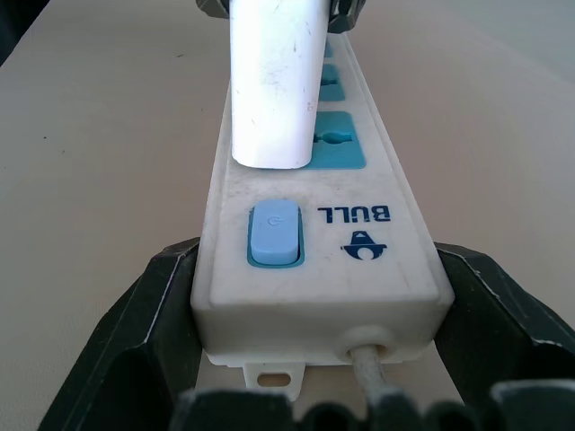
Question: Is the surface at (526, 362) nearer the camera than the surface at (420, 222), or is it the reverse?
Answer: The surface at (526, 362).

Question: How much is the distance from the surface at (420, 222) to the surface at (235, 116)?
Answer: 5.3 cm.

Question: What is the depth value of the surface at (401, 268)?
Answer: 7.7 cm.

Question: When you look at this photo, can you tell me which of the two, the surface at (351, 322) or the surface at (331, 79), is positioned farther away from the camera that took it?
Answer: The surface at (331, 79).

